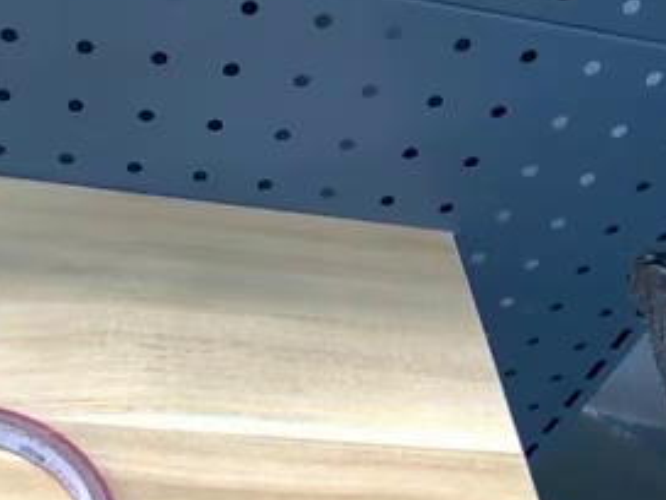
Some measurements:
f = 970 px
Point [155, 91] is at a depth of 0.325 m.
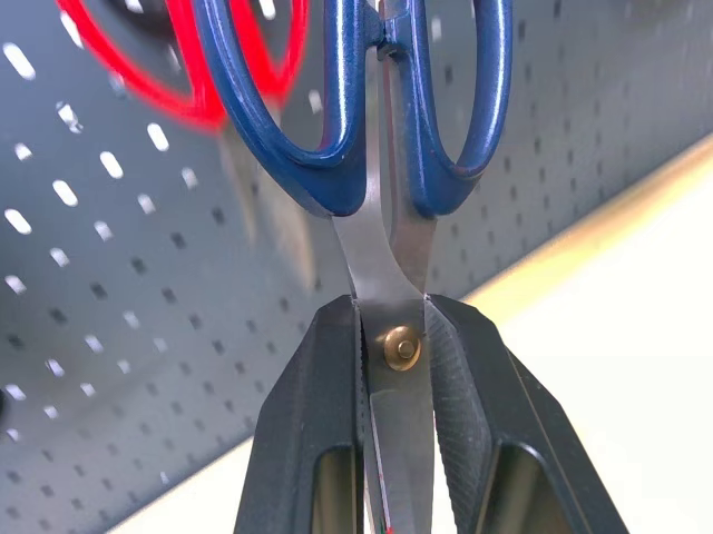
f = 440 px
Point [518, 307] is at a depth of 0.303 m.
